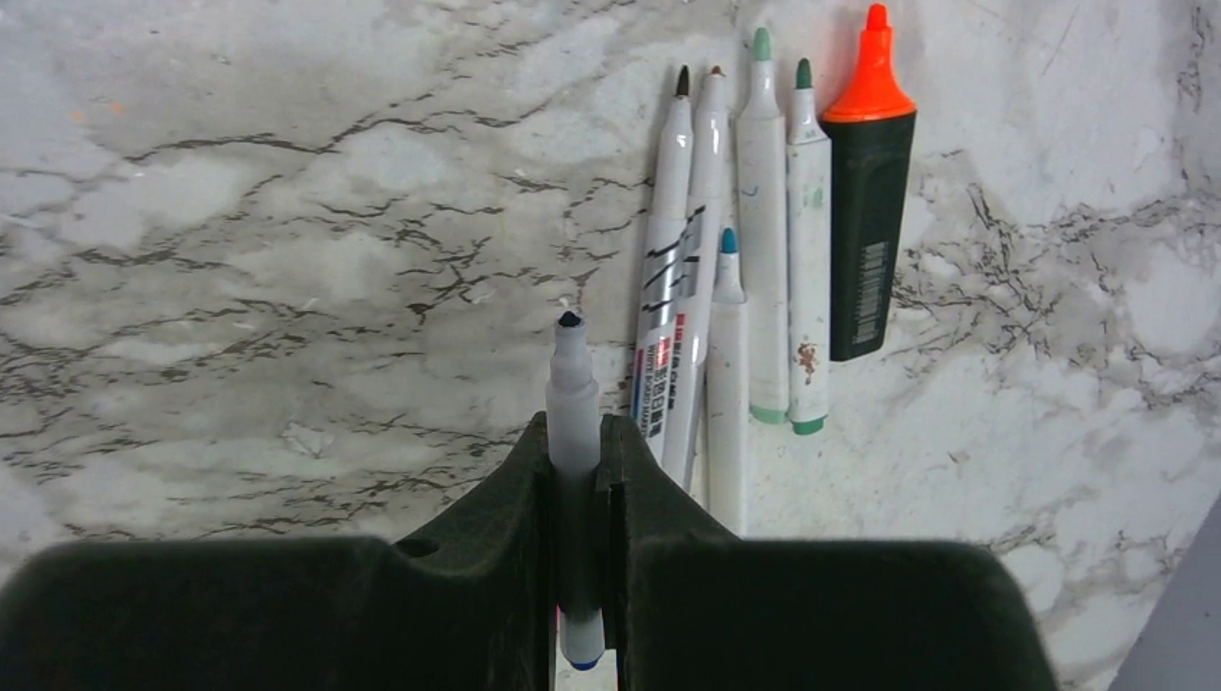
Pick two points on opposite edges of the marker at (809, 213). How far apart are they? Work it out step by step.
Physical span ≈ 10.9 cm
Edges: (809, 65), (809, 434)
Span in pixels = 434 - 65 = 369 px
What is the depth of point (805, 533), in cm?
23.8
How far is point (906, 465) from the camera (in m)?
0.246
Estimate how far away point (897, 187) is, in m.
0.174
